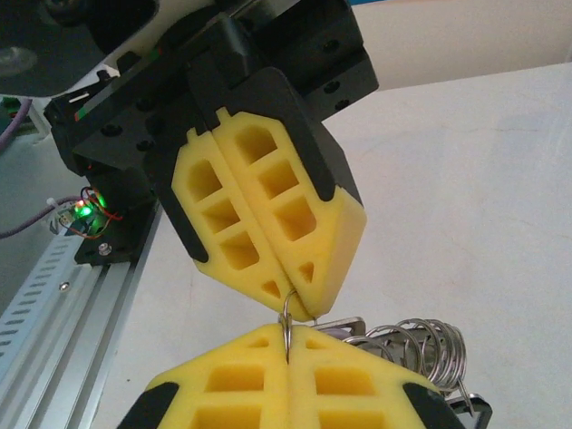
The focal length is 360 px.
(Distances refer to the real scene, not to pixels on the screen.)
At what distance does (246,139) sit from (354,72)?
0.182ft

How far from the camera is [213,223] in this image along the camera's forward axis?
0.358ft

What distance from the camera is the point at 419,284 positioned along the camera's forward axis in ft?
0.97

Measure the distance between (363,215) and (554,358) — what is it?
22.2 centimetres

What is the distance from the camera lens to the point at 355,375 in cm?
7.2

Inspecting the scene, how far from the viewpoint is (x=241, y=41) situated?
102mm

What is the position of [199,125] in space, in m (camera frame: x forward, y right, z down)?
(0.107, -0.026, -0.027)

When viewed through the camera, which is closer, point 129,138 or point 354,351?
point 354,351

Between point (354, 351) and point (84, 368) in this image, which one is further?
point (84, 368)

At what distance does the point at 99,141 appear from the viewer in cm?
11.7

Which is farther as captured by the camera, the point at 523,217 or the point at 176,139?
the point at 523,217

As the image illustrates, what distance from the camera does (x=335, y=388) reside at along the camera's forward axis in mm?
73

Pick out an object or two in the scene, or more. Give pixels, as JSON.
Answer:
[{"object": "small split ring", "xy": [286, 316]}]

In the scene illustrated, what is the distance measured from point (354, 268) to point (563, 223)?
19.8 centimetres

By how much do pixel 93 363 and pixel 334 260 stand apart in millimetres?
268

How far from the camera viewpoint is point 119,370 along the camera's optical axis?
270 mm

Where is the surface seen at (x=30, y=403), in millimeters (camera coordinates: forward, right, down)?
(260, -189, 140)

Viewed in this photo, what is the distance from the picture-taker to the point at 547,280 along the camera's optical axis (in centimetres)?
28.2
